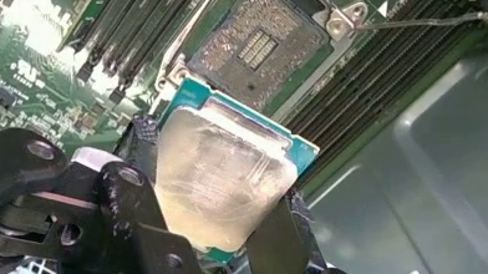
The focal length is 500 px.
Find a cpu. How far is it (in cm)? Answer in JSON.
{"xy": [223, 179], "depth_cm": 14.5}
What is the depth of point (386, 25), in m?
0.232
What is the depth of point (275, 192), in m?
0.148
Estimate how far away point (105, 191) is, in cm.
10.8
